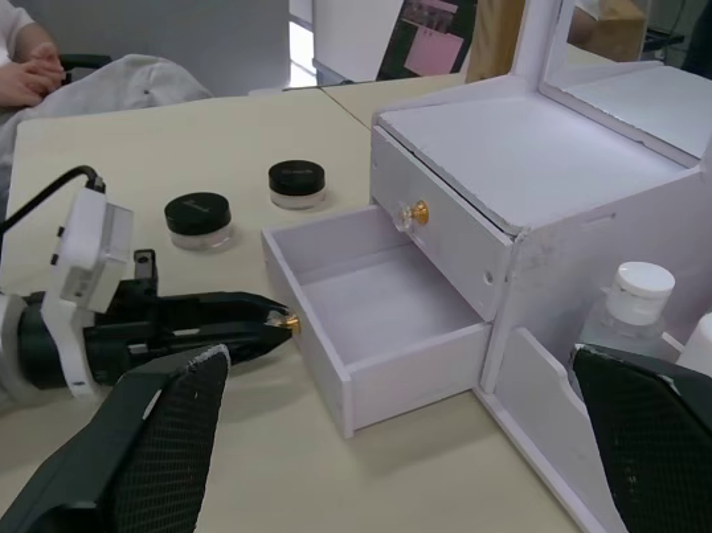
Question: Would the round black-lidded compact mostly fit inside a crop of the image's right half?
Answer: no

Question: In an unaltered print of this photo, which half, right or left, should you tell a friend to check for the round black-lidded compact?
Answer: left

